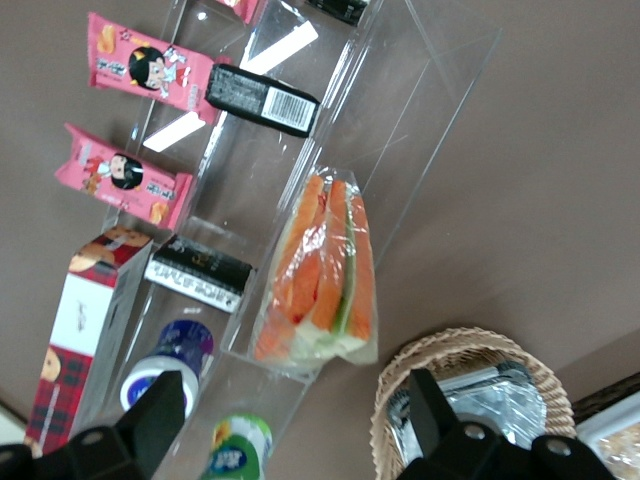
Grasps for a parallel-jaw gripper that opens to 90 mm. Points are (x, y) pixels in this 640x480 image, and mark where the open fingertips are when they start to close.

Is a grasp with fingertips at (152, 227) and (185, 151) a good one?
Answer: Yes

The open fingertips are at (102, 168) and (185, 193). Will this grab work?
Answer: No

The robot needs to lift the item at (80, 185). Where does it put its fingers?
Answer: [[130, 216], [142, 134]]

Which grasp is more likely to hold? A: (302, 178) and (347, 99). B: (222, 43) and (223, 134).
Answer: B

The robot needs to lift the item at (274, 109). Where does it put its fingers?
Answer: [[258, 137], [279, 65]]

